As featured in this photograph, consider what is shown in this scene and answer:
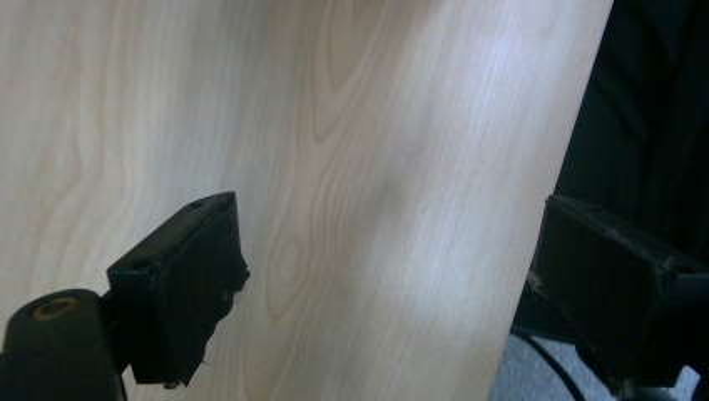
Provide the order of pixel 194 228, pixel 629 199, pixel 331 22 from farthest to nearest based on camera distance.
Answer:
pixel 629 199 → pixel 331 22 → pixel 194 228

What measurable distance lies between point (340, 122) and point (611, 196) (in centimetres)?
18.2

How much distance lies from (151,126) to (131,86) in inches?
0.92

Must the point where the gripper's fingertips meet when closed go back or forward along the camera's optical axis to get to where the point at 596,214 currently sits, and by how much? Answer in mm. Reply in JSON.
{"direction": "back", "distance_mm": 32}

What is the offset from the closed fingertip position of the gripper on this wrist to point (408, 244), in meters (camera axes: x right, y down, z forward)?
(0.019, 0.016, 0.077)

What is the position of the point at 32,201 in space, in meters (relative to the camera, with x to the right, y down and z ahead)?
(-0.172, 0.000, 0.192)

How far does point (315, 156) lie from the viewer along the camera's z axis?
0.190 meters

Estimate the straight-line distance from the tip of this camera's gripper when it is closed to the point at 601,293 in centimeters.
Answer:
5.8

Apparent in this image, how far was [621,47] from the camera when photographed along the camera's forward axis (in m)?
0.219

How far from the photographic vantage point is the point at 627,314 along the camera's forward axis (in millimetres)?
69

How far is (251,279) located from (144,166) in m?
0.083

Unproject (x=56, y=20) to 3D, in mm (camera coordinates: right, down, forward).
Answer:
(-156, -94, 188)

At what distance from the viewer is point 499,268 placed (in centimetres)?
19.1

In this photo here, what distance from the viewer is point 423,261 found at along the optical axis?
7.51 inches

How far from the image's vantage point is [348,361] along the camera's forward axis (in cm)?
19.4

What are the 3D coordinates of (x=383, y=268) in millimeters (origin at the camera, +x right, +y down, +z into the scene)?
(15, 35, 191)

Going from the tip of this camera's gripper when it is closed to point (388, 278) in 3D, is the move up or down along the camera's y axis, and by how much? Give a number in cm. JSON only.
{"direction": "down", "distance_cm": 3.3}

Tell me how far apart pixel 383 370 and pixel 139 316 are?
6.23 inches

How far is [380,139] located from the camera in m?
0.189

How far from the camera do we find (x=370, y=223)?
0.191 metres

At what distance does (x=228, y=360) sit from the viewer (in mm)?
195

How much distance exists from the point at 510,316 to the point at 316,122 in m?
0.145

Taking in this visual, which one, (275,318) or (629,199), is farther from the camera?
(629,199)

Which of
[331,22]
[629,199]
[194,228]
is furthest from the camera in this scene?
[629,199]

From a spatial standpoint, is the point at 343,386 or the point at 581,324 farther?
the point at 343,386

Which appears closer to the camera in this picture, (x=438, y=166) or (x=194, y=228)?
(x=194, y=228)

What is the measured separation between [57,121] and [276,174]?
120 millimetres
